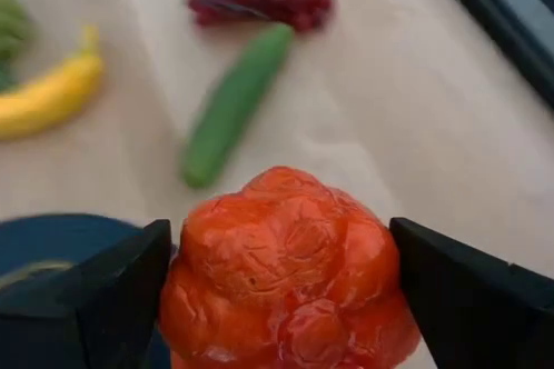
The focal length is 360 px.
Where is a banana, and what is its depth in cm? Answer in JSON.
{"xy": [8, 115], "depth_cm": 29.8}
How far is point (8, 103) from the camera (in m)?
0.298
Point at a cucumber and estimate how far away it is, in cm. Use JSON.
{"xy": [235, 97], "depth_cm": 28.5}
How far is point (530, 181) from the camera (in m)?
0.284
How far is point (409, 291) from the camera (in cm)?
9.3
